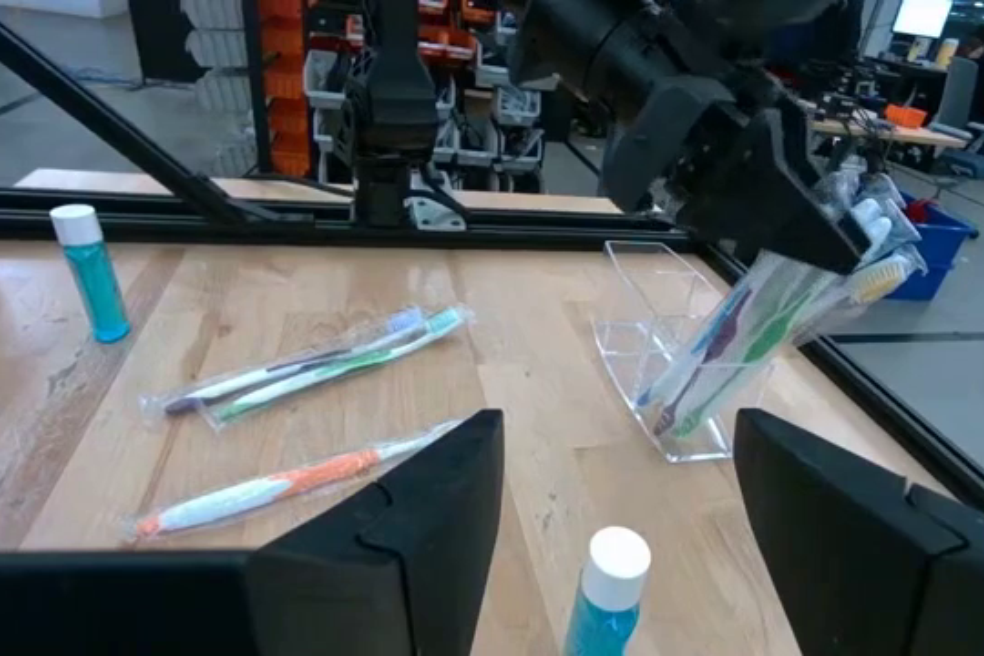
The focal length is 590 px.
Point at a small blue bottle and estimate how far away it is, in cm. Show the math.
Pixel: (75, 217)
Edge pixels: (70, 205), (115, 339)
Span in pixels = sqrt((115 - 70)**2 + (339 - 205)**2) = 141 px
Real span ~ 9.3 cm
Distance from the camera = focal length * real span / span in pixels = 590 * 9.3 / 141 = 38.9 cm
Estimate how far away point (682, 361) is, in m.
0.387
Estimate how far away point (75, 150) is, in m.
2.706
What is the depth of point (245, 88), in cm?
229.2
